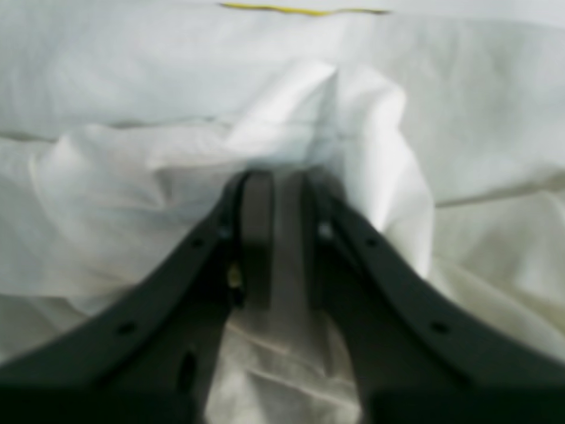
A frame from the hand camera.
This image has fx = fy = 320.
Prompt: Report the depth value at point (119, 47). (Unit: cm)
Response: Depth: 13.2 cm.

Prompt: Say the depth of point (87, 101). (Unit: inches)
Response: I'd say 5.2 in.

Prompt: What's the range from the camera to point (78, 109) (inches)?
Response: Somewhere near 5.2 in.

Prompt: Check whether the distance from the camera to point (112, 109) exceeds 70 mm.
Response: yes

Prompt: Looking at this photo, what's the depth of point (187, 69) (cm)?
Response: Approximately 13.2 cm.

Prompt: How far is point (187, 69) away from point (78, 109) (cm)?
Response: 4.7 cm

